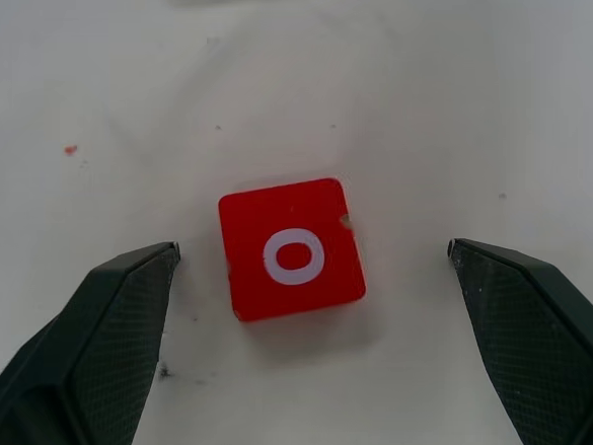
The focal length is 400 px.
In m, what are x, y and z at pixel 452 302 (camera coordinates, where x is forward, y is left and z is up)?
(0.102, -0.040, -0.020)

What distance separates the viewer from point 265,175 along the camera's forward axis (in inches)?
4.50

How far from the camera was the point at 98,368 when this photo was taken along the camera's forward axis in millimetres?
63

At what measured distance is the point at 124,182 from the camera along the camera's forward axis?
112 mm

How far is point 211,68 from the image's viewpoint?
0.122 m

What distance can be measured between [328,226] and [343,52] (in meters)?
0.061

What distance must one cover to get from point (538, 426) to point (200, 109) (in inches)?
4.34

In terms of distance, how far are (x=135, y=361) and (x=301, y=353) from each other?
0.134 ft

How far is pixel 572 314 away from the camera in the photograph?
0.208 feet

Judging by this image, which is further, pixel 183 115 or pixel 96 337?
pixel 183 115

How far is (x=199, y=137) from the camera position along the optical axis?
0.116m

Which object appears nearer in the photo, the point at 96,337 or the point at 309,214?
the point at 96,337

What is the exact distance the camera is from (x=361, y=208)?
11.2 centimetres

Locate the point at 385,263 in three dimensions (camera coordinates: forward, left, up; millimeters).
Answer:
(107, -24, -11)

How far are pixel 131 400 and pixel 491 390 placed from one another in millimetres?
77

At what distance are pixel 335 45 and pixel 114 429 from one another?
11.6cm

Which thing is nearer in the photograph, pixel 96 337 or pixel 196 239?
pixel 96 337

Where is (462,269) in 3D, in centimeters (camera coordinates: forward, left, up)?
(9.3, -3.9, -1.1)

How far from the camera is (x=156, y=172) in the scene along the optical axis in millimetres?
113

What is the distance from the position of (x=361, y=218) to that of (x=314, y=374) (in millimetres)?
43

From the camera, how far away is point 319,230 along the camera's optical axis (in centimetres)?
9.7
